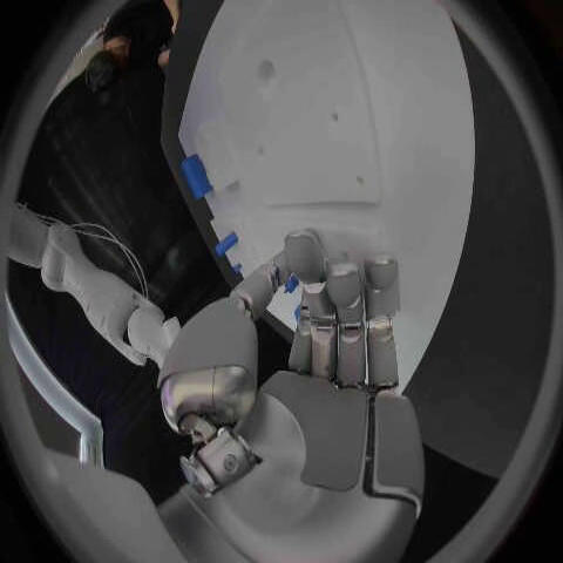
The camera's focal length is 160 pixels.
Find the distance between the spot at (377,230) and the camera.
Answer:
8.9 cm.
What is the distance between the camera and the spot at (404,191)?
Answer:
6.7 cm.
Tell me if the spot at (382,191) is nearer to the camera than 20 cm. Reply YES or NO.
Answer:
YES.
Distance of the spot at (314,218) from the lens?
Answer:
12.4 cm.
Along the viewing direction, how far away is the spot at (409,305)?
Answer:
10.0 cm.
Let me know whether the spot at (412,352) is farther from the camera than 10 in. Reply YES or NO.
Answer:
NO.
